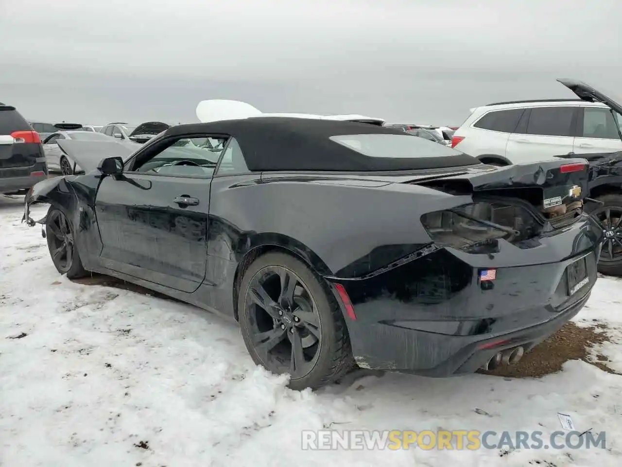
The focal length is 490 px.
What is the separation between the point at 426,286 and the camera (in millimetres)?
2066

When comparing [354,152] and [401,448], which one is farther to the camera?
[354,152]

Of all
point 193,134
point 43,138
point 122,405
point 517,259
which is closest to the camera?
point 517,259

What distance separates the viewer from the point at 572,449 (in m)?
2.12

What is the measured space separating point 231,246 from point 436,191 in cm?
125

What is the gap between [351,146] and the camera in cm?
277

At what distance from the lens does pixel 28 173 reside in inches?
326

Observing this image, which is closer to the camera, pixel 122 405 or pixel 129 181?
pixel 122 405

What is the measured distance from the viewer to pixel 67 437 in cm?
219

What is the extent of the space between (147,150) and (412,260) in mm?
2412

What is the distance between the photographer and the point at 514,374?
9.22ft

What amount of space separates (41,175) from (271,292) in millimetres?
7388

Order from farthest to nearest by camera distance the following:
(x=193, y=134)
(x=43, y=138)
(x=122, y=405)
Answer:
(x=43, y=138) → (x=193, y=134) → (x=122, y=405)

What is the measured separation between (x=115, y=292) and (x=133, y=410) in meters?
1.97

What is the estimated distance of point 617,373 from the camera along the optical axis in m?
2.82

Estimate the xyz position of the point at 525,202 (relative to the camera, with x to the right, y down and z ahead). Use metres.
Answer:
(1.00, -0.14, 2.26)

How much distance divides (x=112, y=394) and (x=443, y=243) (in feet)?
6.12

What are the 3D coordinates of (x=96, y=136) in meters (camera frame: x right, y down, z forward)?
(-4.97, -2.25, 11.27)

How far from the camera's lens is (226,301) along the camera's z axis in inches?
116

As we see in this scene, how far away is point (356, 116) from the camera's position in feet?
22.2

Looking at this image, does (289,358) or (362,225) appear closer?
(362,225)

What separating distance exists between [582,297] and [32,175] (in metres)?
8.56

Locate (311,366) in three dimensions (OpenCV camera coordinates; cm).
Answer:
(0, 67, 247)
